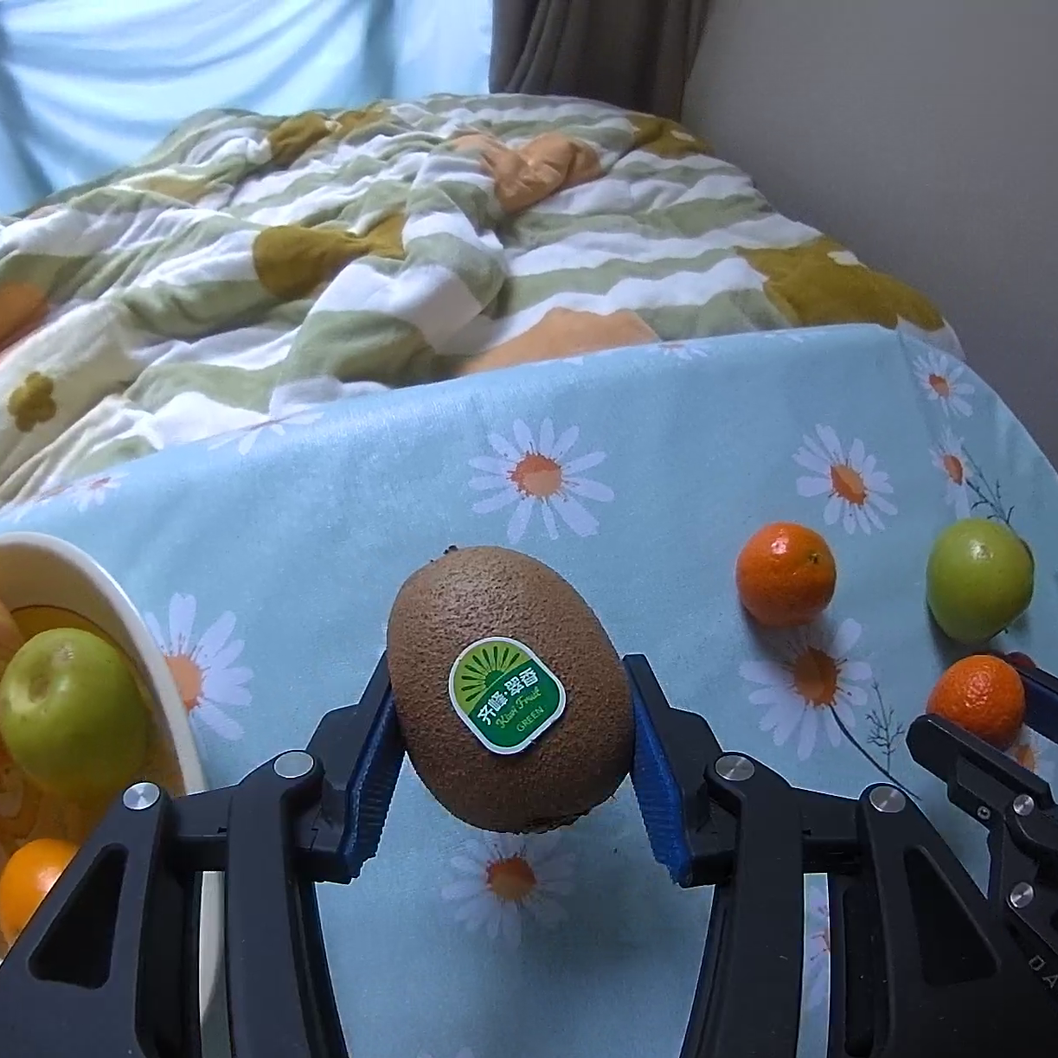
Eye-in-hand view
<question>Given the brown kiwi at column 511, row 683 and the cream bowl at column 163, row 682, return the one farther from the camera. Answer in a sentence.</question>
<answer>Out of the brown kiwi at column 511, row 683 and the cream bowl at column 163, row 682, the one further from the camera is the cream bowl.</answer>
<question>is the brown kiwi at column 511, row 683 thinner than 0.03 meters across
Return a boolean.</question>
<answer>false</answer>
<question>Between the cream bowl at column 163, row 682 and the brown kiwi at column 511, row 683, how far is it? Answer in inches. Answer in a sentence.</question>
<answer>In the real scene, the brown kiwi at column 511, row 683 and the cream bowl at column 163, row 682 are separated by 3.9 inches, point to point.</answer>
